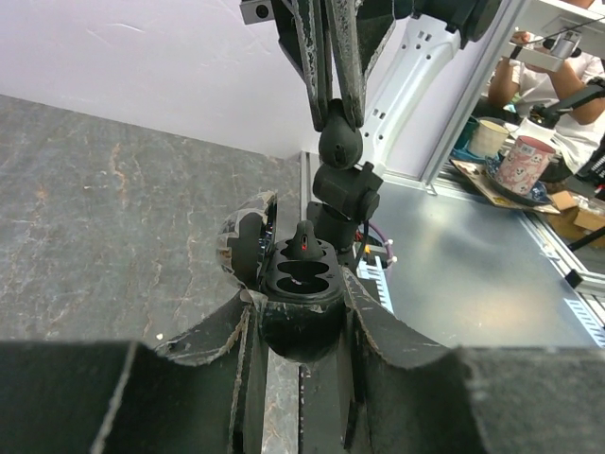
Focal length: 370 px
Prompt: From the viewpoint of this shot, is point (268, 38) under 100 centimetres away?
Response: Yes.

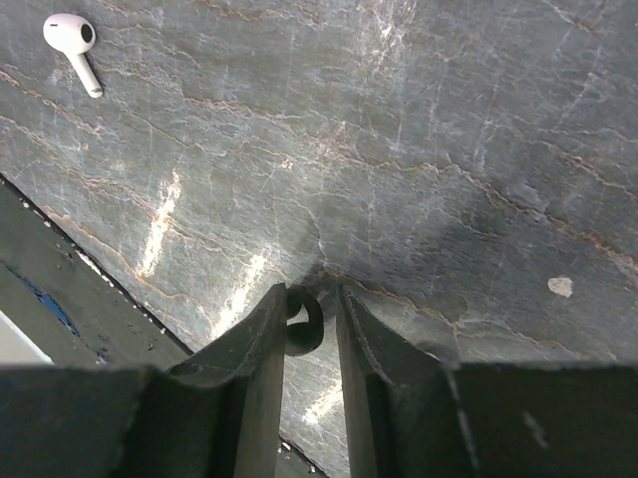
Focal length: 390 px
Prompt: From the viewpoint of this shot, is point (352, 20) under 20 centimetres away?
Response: Yes.

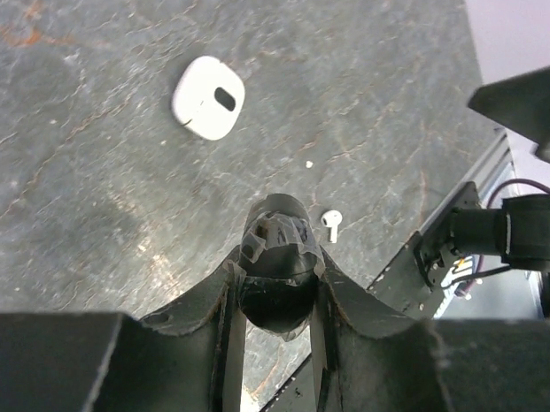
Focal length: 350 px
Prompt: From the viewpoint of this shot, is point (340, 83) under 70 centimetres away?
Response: Yes.

